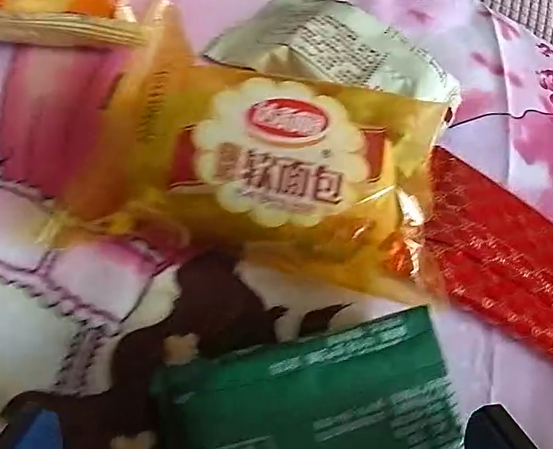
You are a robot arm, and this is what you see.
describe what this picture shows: A yellow packet with Chinese writing lies on a pink and white patterned cloth, with a dark green packet, a pale packet and a shiny red item around it.
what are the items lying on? A pink and white patterned cloth
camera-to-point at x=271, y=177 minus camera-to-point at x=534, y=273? -1.9 in
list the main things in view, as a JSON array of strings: ["yellow packet with Chinese writing", "dark green packet", "shiny red patterned item", "pale green packet", "orange packet", "patterned cloth"]
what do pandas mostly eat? Pandas mostly eat bamboo.
